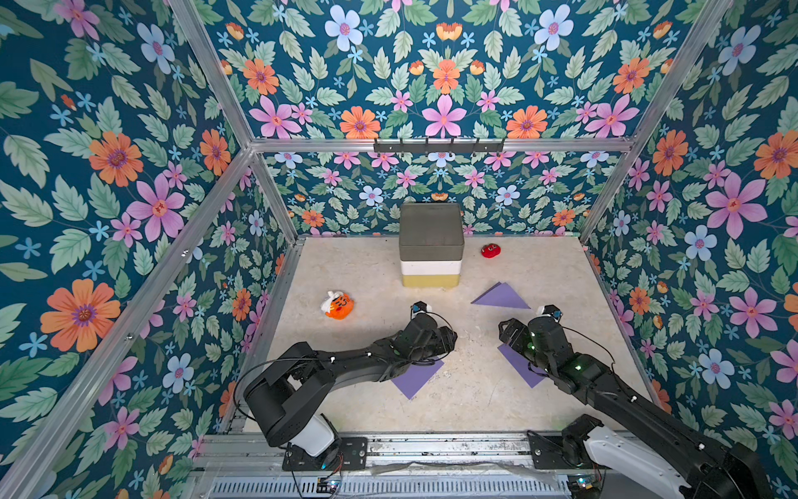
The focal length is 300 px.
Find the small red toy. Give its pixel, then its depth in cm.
(490, 251), 113.8 cm
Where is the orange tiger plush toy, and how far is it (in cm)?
(337, 305), 96.4 cm
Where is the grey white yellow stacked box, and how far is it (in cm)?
(432, 234), 118.9 cm
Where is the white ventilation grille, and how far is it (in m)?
(461, 487), 0.713 m
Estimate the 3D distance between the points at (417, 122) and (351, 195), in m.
0.367
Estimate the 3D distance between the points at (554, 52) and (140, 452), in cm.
129.1
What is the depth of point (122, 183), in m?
0.576
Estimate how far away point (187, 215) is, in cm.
73.5
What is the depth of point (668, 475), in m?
0.494
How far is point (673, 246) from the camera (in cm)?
82.9
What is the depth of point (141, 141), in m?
0.616
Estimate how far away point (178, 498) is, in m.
0.700
